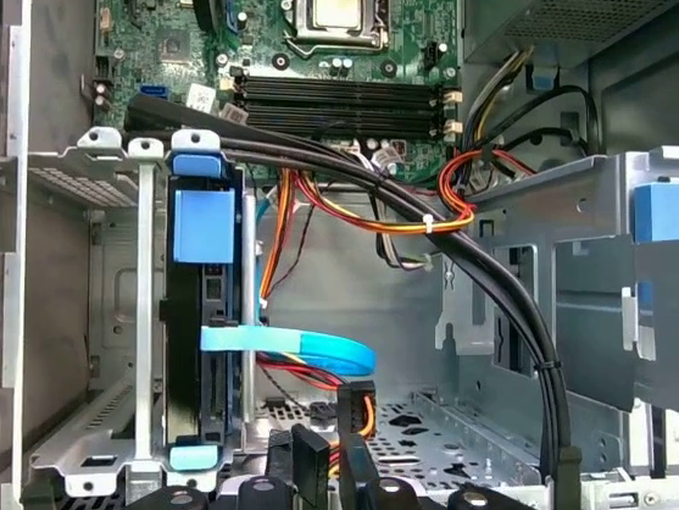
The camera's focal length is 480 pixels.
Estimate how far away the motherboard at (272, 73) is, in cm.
32.3
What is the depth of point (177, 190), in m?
0.174
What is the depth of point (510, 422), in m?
0.275
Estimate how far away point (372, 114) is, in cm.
32.5
